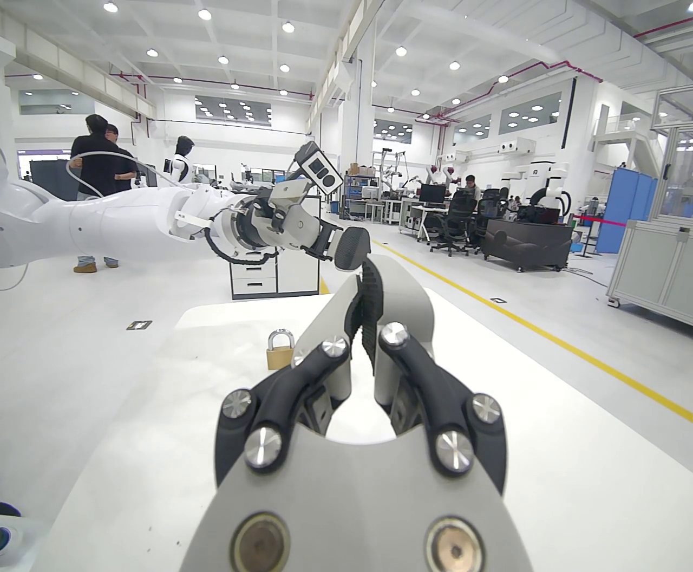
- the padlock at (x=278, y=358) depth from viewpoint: 38.1 centimetres
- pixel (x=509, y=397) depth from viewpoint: 34.1 centimetres
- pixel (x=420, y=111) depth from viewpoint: 660.0 centimetres
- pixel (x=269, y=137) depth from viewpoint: 618.2 centimetres
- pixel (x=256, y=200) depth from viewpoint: 30.3 centimetres
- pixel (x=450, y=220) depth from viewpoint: 464.9 centimetres
